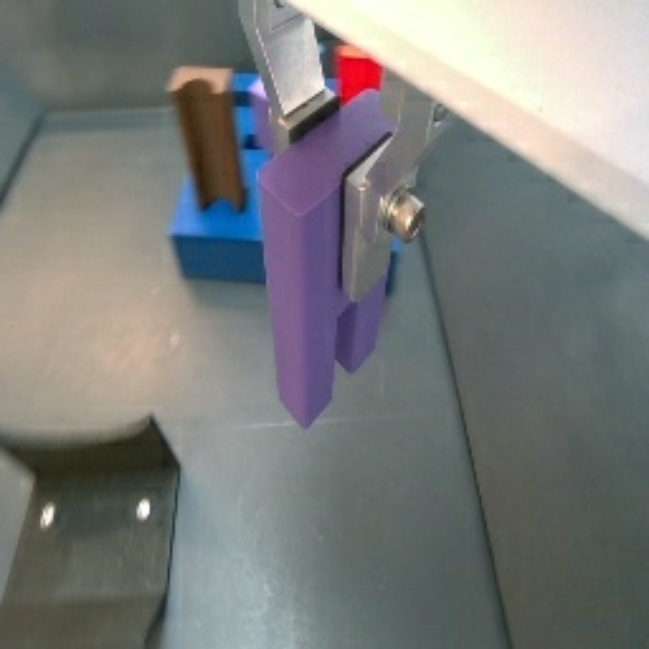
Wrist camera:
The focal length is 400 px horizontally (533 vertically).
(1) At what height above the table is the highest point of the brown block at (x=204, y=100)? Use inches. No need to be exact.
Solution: About 6 inches.
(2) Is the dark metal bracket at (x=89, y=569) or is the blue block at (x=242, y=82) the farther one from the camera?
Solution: The blue block.
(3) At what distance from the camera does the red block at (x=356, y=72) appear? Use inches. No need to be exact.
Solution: About 18 inches.
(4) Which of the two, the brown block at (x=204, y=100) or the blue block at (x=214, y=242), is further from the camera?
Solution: The blue block.
